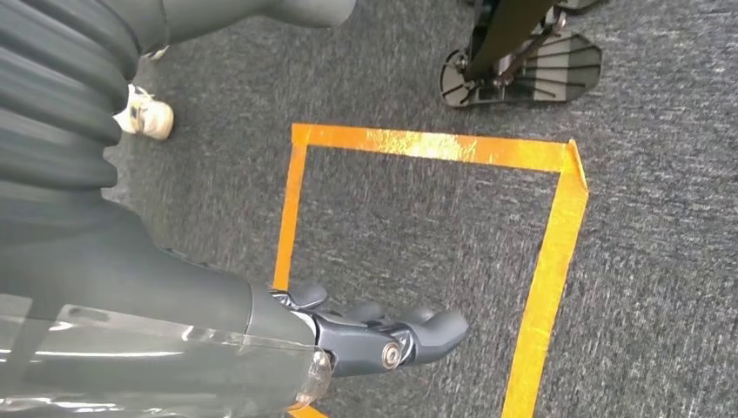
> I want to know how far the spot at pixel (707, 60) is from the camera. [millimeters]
385 mm
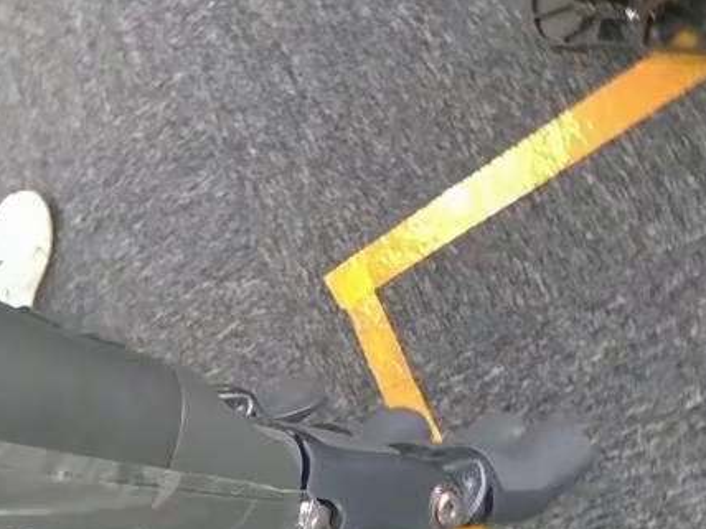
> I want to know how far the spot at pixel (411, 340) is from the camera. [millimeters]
748 mm
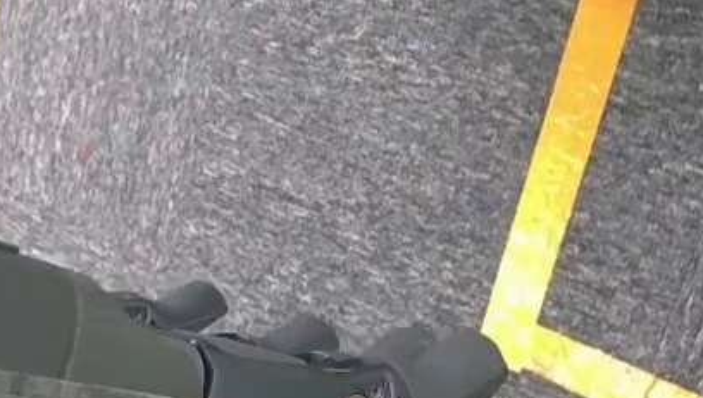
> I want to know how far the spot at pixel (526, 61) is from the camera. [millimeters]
648 mm
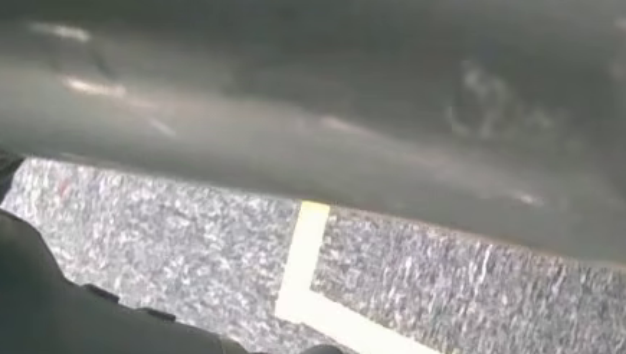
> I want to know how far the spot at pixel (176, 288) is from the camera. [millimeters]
988 mm
